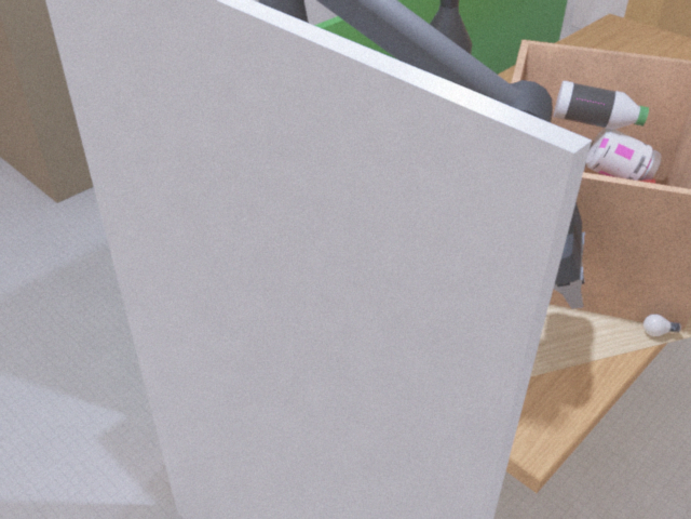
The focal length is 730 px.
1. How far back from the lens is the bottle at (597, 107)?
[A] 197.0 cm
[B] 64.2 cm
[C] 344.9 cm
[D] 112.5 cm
D
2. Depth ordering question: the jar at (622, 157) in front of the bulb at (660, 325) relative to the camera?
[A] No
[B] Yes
A
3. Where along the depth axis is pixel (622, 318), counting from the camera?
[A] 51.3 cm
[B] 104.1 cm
B
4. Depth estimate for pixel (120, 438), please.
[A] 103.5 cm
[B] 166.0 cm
B
